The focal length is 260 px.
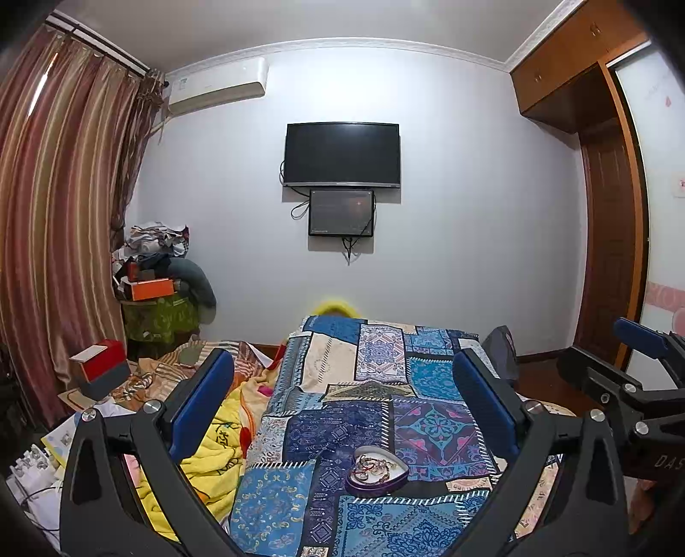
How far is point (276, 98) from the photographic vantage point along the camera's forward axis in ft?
5.043

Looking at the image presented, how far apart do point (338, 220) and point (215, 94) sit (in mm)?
1373

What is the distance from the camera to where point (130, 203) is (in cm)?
160.1

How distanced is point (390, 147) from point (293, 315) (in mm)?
1277

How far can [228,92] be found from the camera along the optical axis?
1.458 metres

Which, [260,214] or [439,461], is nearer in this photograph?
[439,461]

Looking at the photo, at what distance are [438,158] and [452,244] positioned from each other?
589 mm

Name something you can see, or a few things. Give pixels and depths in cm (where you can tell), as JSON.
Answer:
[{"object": "striped curtain", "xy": [56, 240]}, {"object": "dark television", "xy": [343, 154], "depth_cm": 152.5}, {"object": "crumpled yellow blanket", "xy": [214, 454], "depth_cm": 41.5}, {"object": "heart-shaped purple tray", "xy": [377, 471], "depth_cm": 33.1}, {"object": "smaller screen", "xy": [341, 212], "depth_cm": 157.0}, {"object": "patchwork bedspread", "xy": [364, 411], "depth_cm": 49.9}]

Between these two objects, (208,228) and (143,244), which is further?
(208,228)

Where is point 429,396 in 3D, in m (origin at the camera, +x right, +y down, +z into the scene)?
(0.233, 0.326, 0.636)

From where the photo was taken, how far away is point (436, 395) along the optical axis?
65.6 centimetres

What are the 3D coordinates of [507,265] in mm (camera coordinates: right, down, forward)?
(1188, -80, 1647)

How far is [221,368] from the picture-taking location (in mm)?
106

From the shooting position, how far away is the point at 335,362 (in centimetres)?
83.3

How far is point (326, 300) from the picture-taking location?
68.09 inches

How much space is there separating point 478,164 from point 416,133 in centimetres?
49.4

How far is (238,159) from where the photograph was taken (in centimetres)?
161.0
